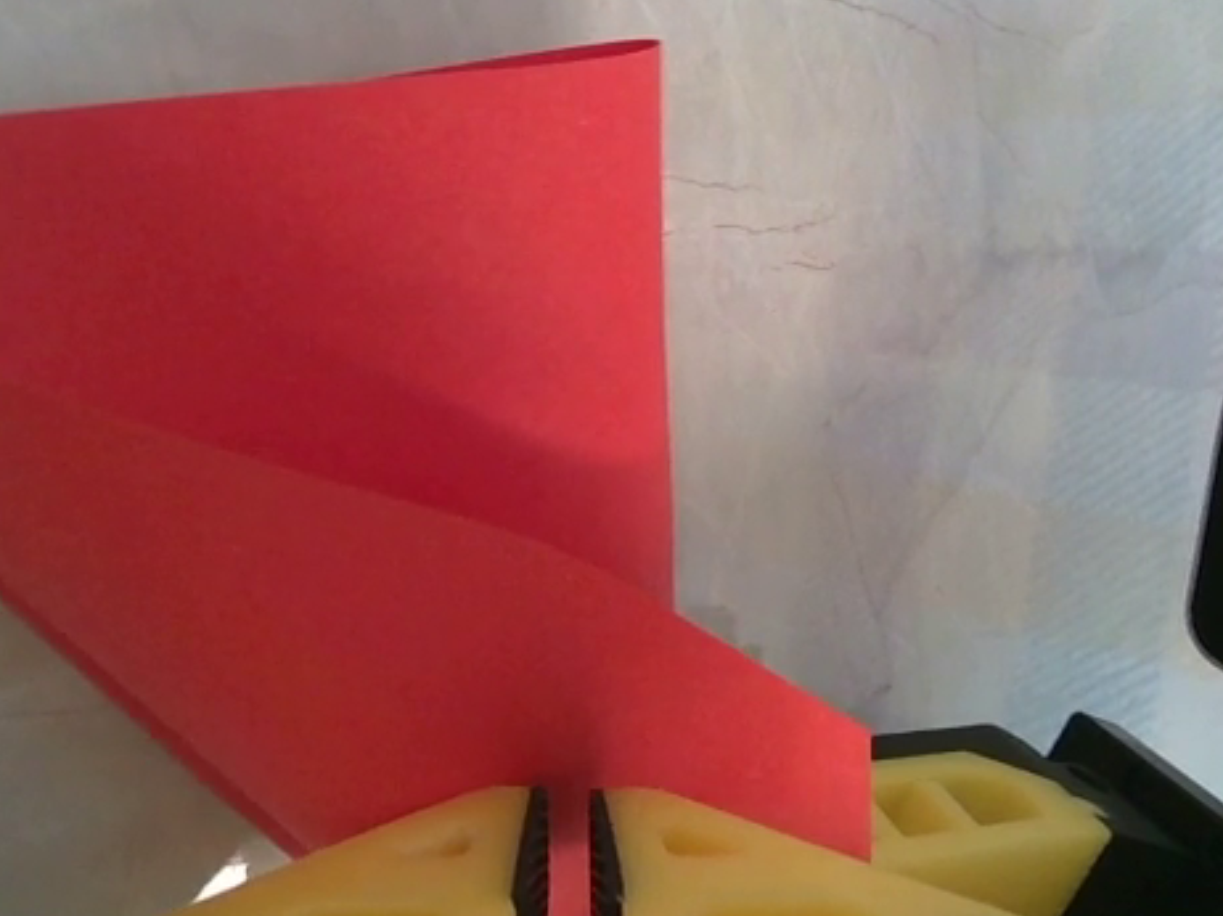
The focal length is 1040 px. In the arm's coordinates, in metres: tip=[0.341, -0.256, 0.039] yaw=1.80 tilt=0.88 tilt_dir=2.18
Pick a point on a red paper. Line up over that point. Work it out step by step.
Red paper: pixel (271, 387)
Where the gripper would land: (568, 838)
Offset right in the picture ~ -0.021 m
Offset up in the picture ~ 0.042 m
Picture right, in the arm's axes = (cos(yaw), sin(yaw)) = (cos(1.80), sin(1.80)) = (-0.227, 0.974)
Picture up, in the arm's axes = (-sin(yaw), cos(yaw)) = (-0.974, -0.227)
Move = offset right * picture right + offset up * picture up = -0.021 * (-0.227, 0.974) + 0.042 * (-0.974, -0.227) = (-0.036, -0.030) m
Target = tip + move = (0.341, -0.256) + (-0.036, -0.030) = (0.305, -0.286) m
Length of the move = sqrt((-0.036)**2 + (-0.030)**2) = 0.047 m
Lined up before moving (within 0.02 m)? 0.047 >= 0.02, so no
